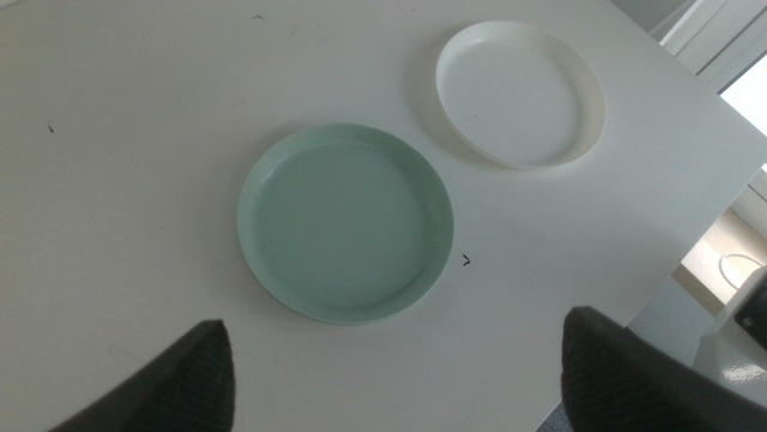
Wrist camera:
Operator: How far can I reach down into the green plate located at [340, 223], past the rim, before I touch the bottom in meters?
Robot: 0.017 m
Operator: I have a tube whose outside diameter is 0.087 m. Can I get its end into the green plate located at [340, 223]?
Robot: Yes
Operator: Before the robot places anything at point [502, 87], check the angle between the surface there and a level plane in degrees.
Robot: 2 deg
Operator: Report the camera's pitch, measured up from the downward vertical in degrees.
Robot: 30 deg
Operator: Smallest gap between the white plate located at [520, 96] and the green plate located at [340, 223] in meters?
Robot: 0.070 m
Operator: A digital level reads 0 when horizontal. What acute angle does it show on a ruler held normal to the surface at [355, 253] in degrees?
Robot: 90 deg
